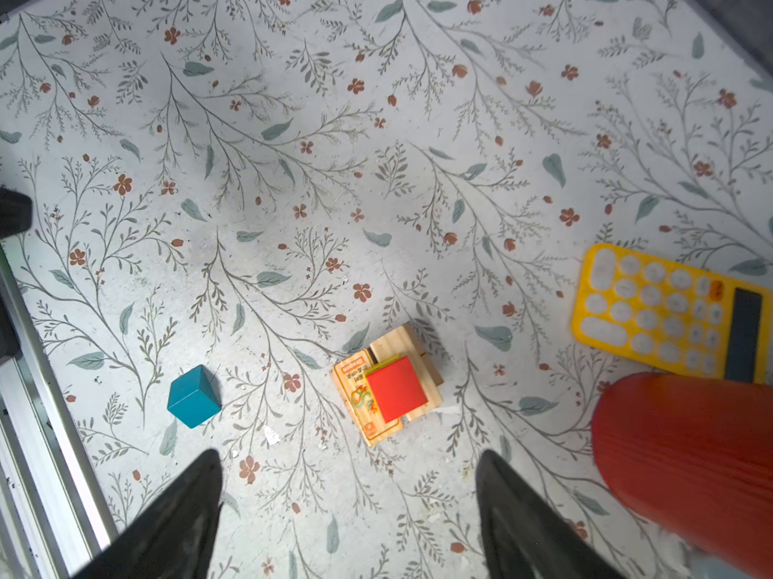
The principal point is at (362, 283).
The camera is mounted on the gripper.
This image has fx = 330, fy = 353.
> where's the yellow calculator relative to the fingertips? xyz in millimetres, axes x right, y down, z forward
(261, -26, 171)
